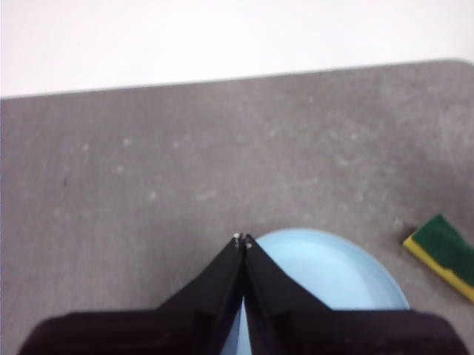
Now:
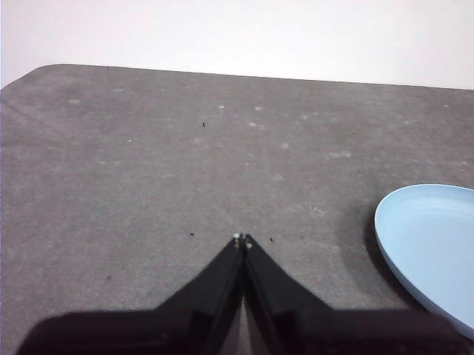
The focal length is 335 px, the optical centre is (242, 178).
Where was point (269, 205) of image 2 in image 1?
[132, 287]
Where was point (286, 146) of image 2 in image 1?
[154, 195]
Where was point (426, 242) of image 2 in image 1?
hidden
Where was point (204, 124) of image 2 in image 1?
[65, 182]
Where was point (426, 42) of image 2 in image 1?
[290, 33]
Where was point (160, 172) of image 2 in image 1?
[18, 271]
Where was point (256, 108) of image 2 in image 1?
[125, 141]
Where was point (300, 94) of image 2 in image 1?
[172, 109]
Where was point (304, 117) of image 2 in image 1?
[175, 145]
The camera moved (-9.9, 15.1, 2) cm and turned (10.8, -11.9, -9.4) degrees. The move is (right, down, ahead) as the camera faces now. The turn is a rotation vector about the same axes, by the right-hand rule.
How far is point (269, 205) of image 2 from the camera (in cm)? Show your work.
In image 1: (132, 287)
Lens distortion: small
Corrected for the turn = (132, 287) rotated by (-10.8, 11.9, 9.4) degrees = (178, 339)
Parallax in y = 339 − 205 = 134 px
Pixels from centre = 339 − 178 = 161 px
Depth = (focal length × move down − pixels from centre × move ahead) / parallax = (335 × 15.1 − 161 × 2) / 134 = (5058.5 − 322) / 134 = 4736.5 / 134 = 35.3 cm
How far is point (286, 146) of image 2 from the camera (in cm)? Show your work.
In image 1: (154, 195)
Lens distortion: small
Corrected for the turn = (154, 195) rotated by (-10.8, 11.9, 9.4) degrees = (217, 249)
Parallax in y = 249 − 146 = 103 px
Pixels from centre = 249 − 178 = 71 px
Depth = (focal length × move down − pixels from centre × move ahead) / parallax = (335 × 15.1 − 71 × 2) / 103 = (5058.5 − 142) / 103 = 4916.5 / 103 = 47.7 cm
